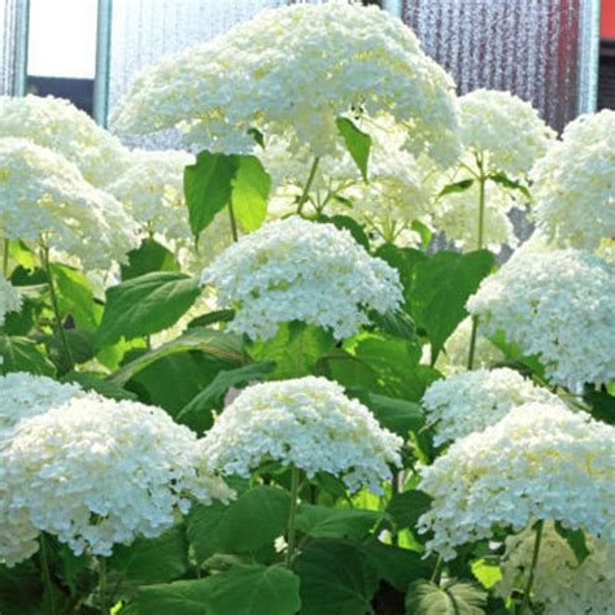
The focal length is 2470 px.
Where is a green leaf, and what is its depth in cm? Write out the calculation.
Pixel: (183, 345)
Edges: (109, 376), (240, 339)
Size in the image = √((240 - 109)² + (376 - 339)²) = 136 px
True size ≈ 14.1 cm
Distance from the camera = focal length · true size / size in the image = 2470 · 14.1 / 136 = 256.1 cm
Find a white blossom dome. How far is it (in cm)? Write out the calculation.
Pixel: (304, 434)
Edges: (216, 421), (400, 446)
Size in the image = √((400 - 216)² + (446 - 421)²) = 186 px
True size ≈ 16.3 cm
Distance from the camera = focal length · true size / size in the image = 2470 · 16.3 / 186 = 216.5 cm
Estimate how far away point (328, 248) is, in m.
2.388
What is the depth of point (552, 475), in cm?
215.2
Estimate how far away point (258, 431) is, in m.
2.149
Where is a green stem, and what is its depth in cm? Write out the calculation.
Pixel: (56, 305)
Edges: (42, 247), (70, 367)
Size in the image = √((70 - 42)² + (367 - 247)²) = 123 px
True size ≈ 13.5 cm
Distance from the camera = focal length · true size / size in the image = 2470 · 13.5 / 123 = 271.1 cm
